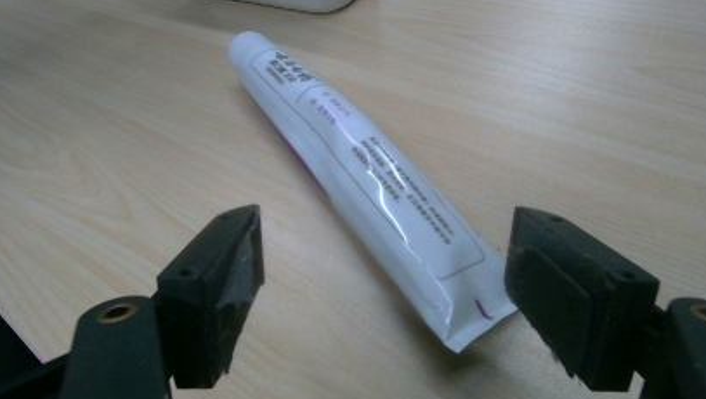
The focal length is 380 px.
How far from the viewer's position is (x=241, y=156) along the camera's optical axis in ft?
0.637

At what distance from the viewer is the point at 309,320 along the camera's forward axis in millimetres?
139

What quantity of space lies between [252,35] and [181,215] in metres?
0.106

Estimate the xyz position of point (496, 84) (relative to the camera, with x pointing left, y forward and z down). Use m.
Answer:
(-0.075, 0.197, -0.060)

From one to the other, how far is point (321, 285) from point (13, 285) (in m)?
0.145

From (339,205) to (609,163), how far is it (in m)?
0.116

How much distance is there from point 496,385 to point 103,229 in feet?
0.600

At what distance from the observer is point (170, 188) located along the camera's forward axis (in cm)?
18.9

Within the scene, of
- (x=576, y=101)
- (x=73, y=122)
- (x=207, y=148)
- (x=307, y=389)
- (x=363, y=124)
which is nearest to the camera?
(x=307, y=389)

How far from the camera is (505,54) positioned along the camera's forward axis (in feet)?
0.687

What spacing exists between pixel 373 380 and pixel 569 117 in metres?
0.147

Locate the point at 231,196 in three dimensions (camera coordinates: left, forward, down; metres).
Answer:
(0.058, 0.180, -0.001)

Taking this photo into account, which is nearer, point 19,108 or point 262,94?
point 262,94

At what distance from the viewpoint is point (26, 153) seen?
22.6 cm

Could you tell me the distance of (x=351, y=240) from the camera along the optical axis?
156 mm

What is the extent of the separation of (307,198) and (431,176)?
0.056 meters

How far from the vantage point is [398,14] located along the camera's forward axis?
0.250 meters

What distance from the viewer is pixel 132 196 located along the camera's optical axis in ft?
0.623

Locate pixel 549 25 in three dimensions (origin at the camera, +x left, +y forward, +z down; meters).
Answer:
(-0.114, 0.219, -0.101)

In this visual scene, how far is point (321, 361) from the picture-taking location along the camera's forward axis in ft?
0.426

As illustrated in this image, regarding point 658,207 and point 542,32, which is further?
point 542,32

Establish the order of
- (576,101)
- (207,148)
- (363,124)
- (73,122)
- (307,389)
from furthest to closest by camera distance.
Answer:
1. (73,122)
2. (207,148)
3. (576,101)
4. (363,124)
5. (307,389)

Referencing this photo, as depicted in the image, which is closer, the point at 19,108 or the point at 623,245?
the point at 623,245
